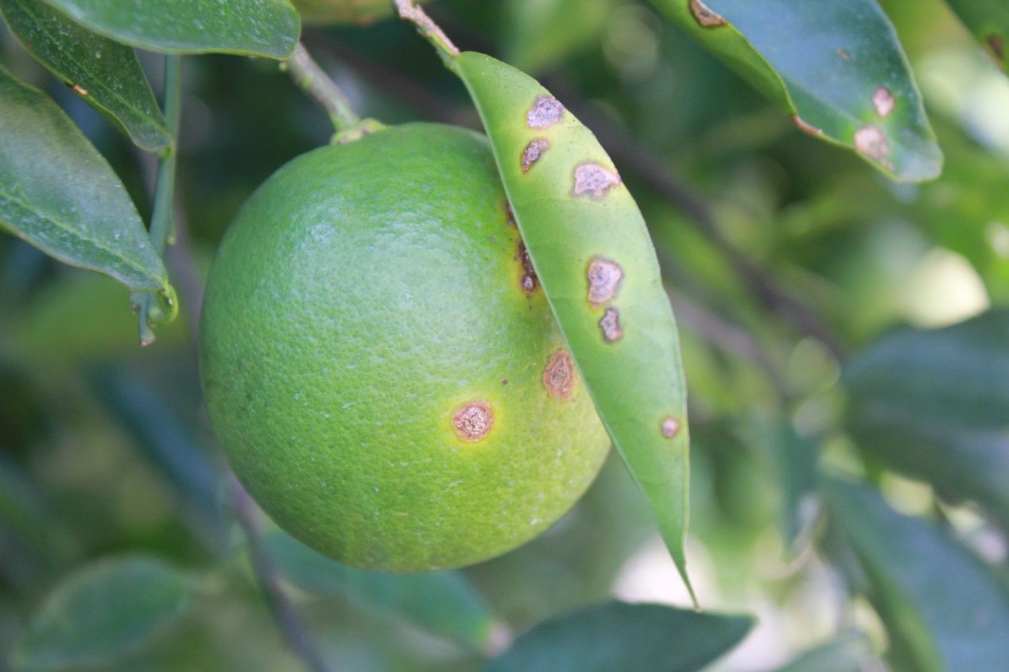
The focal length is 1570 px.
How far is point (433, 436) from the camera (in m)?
0.222
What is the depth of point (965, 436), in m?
0.327
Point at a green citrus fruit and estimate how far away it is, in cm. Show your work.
Location: (393, 357)
Edges: (315, 151), (469, 560)
Apparent size = √((469 − 315)² + (560 − 151)²) = 437 px
Actual size ≈ 6.3 cm
Distance = focal length × actual size / apparent size = 1570 × 6.3 / 437 = 22.6 cm
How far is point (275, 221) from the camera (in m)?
0.232
